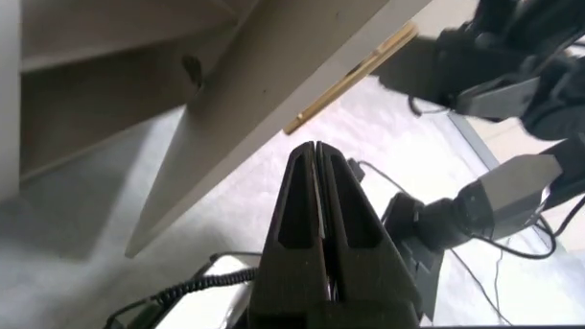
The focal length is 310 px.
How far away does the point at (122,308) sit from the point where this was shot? 63.5 cm
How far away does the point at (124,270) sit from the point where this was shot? 66.7 cm
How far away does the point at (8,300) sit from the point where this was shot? 53.4 cm
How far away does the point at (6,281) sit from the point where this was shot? 54.3 cm
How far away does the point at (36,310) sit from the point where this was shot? 55.1 cm
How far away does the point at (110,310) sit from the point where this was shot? 62.5 cm
